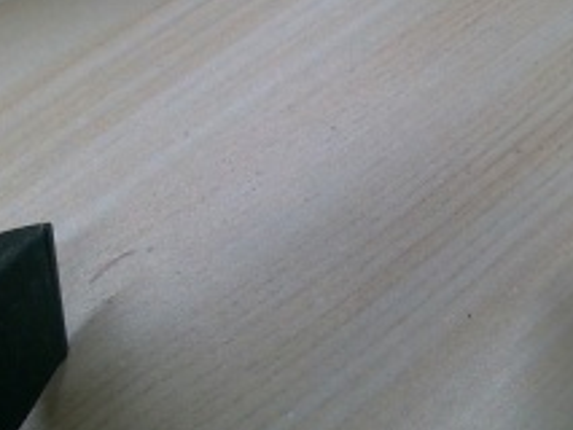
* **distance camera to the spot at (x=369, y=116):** 11.9 cm
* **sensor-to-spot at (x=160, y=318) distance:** 10.1 cm
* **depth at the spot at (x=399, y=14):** 13.1 cm
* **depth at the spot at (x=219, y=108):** 12.0 cm
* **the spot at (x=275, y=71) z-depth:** 12.4 cm
